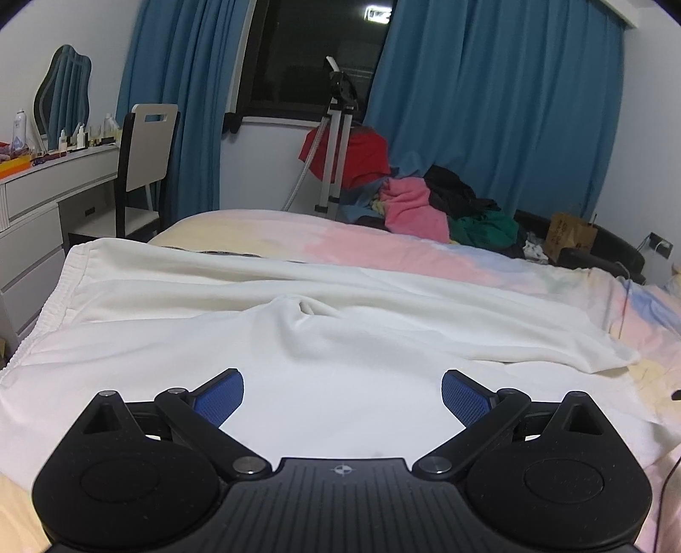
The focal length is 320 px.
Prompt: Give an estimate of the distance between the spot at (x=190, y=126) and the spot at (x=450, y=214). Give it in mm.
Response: About 1492 millimeters

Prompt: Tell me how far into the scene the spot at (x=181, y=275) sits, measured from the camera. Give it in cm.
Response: About 42.5 centimeters

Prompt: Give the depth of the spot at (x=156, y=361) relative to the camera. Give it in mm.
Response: About 272 millimeters

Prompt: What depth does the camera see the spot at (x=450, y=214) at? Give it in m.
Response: About 1.417 meters

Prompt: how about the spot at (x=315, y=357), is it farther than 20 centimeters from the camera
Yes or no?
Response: Yes

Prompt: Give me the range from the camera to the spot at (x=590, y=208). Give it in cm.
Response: About 153.7 centimeters

